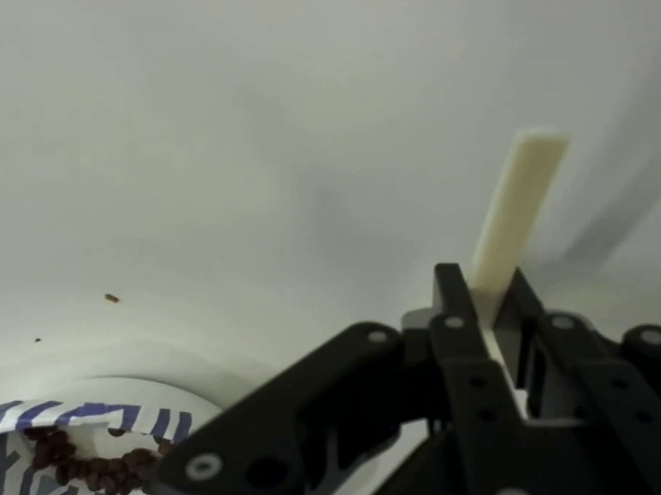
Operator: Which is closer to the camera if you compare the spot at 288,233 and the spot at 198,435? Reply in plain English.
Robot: The spot at 198,435 is in front.
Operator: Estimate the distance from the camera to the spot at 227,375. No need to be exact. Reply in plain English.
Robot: Roughly 237 mm.
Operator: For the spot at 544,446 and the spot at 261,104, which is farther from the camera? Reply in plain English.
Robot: Farther: the spot at 261,104
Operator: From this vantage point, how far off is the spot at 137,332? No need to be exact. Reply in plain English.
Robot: Maybe 220 mm.
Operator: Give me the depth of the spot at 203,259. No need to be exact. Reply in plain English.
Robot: The depth is 192 mm.
